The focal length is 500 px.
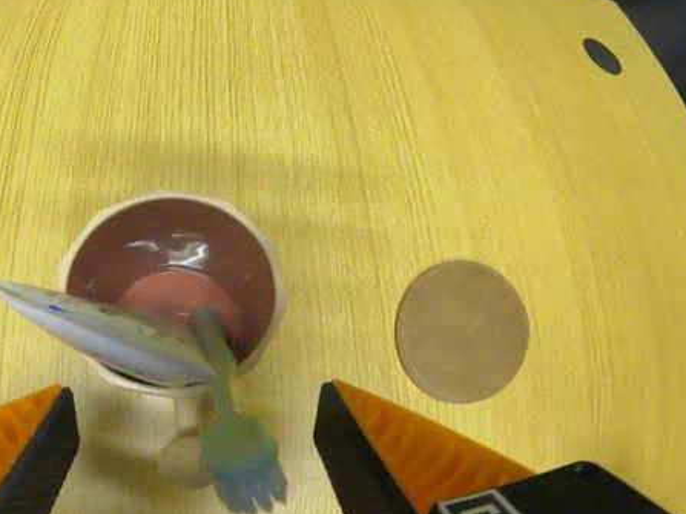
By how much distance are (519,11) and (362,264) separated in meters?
0.380

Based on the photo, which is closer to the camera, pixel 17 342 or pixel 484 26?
pixel 17 342

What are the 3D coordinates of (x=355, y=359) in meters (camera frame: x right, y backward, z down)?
(0.009, -0.267, 0.064)

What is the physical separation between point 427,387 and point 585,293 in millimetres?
151

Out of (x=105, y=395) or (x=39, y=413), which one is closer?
(x=39, y=413)

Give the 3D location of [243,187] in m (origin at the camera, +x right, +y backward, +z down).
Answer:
(-0.058, -0.280, -0.046)

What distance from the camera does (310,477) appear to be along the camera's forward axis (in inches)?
9.44

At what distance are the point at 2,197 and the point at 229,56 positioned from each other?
0.192 m

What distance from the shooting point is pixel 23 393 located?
0.677 ft

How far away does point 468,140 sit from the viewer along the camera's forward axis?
34.5 cm

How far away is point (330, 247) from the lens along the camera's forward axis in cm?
28.4

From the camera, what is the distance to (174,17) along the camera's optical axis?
1.033 feet

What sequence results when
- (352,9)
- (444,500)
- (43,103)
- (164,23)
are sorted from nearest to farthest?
(444,500) → (43,103) → (164,23) → (352,9)

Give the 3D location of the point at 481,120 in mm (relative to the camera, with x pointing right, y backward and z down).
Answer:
(111, -357, -113)

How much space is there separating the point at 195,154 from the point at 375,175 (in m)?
0.114

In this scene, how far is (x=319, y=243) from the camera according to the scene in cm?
28.3

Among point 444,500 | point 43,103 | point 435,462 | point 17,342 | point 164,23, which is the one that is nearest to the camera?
point 444,500

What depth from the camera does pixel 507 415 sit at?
0.932ft

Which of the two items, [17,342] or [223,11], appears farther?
[223,11]

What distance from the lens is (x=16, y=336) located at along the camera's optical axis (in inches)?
8.42

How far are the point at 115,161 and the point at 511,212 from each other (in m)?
0.266

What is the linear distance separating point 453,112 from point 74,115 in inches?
10.64

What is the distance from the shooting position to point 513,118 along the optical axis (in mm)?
369
